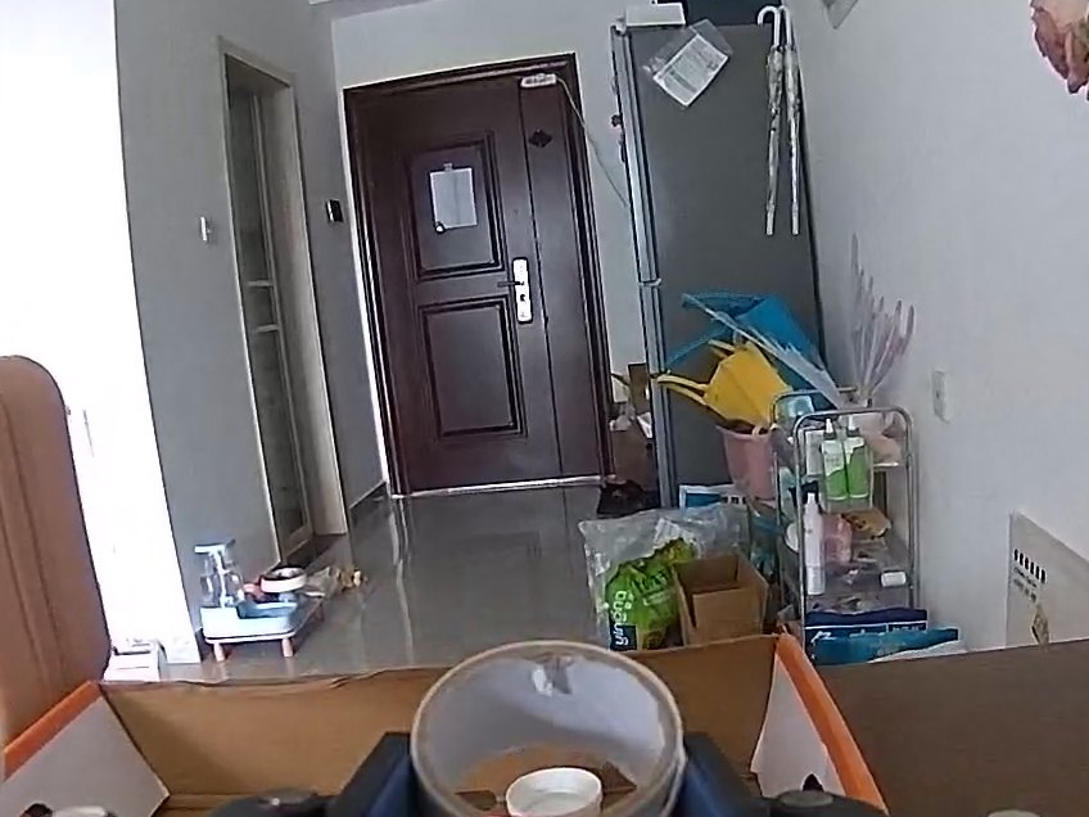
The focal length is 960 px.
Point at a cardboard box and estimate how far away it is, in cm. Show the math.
Position in the image: (719, 591)
Edge pixels: (680, 605), (767, 589)
Size in the image = √((767 − 680)² + (605 − 589)²) = 88 px
Real size ≈ 21.0 cm
Depth = focal length × real size ÷ size in the image = 960 × 21.0 ÷ 88 = 229.1 cm
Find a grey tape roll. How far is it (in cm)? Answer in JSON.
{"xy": [569, 695], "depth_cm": 15.1}
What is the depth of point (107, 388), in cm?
261.8
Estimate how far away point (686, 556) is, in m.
2.588
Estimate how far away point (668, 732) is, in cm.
13.7
